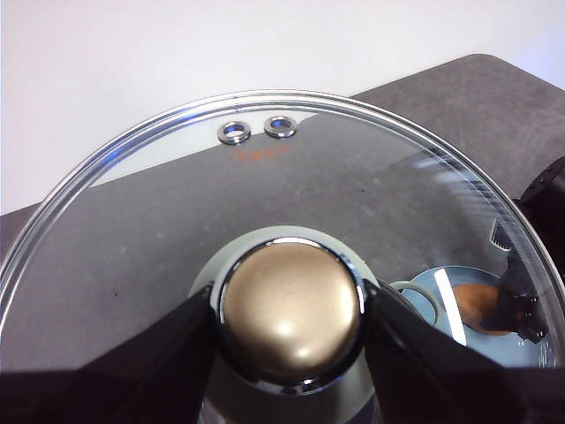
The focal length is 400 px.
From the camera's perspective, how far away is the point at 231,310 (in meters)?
0.108

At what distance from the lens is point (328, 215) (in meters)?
0.678

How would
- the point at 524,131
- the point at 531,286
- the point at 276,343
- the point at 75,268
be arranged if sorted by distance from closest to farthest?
the point at 276,343 → the point at 531,286 → the point at 75,268 → the point at 524,131

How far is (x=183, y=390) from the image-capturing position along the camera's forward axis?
3.73 inches

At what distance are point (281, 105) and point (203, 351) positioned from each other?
0.134 metres

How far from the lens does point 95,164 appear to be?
182 millimetres

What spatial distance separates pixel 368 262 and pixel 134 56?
517 millimetres

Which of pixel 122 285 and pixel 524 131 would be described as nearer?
pixel 122 285

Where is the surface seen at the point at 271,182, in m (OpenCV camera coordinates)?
(-0.028, -0.048, 0.634)

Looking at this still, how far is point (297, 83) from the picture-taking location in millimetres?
864

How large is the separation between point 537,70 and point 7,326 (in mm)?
1320

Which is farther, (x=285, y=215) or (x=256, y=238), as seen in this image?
(x=285, y=215)

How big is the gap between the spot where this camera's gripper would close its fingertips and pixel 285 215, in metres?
0.527

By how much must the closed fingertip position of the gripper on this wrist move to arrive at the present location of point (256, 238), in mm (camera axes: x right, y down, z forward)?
(-10, -19, -13)

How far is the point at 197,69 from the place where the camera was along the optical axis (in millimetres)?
742

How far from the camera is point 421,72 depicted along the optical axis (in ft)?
3.434

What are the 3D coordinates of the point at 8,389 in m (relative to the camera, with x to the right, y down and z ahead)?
(-0.038, 0.024, 0.055)

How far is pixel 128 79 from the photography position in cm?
69.7

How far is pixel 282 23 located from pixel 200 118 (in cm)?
64.5

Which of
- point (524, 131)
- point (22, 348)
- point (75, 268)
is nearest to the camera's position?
point (22, 348)

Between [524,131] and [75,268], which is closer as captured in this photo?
[75,268]

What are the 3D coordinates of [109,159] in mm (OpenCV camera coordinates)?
(-82, -24, 185)

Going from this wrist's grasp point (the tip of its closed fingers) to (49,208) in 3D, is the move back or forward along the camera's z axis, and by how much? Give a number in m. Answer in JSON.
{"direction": "forward", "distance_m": 0.045}

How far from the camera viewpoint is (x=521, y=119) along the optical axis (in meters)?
0.875

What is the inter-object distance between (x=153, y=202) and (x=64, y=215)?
45.2 centimetres

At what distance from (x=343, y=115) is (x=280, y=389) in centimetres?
14.5

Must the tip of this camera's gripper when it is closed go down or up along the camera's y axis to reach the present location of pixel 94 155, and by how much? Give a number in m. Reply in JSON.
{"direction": "up", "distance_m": 0.053}
